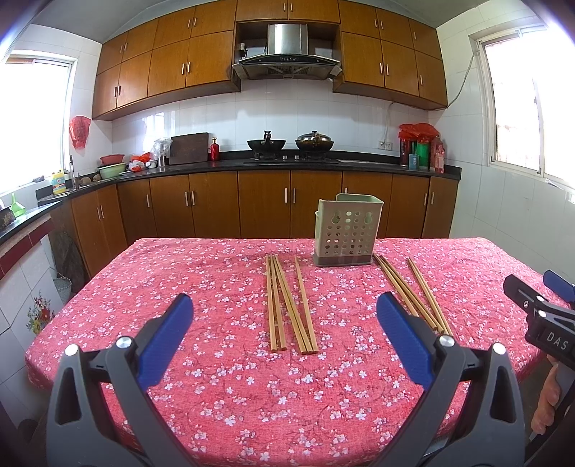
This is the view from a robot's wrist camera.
**How far back from the lens is the red floral cloth seen at (230, 395)? A rough figure will do.**
0.2 meters.

**Report the point-to-point distance between the red floral cloth seen at (230, 395) and the pale green perforated utensil holder seen at (346, 230). A rough figure will do.**
0.4 meters.

**I wonder if the pale green perforated utensil holder seen at (346, 230) is further away from the camera than the kitchen counter seen at (288, 163). (yes/no)**
No.

**From the camera, how far is point (410, 113)? A rough figure will do.**
1.9 meters.

**point (213, 192) or point (214, 415) nearer to camera**
Point (214, 415).

**Order point (152, 87) and point (223, 380) by distance to the camera: which is closest?**
Point (223, 380).

**I'd like the distance from the camera to point (110, 242). A rough figure will do.**
1.4 meters.

**Depth reading at point (186, 205)? A rough figure will do.**
1.6 meters.

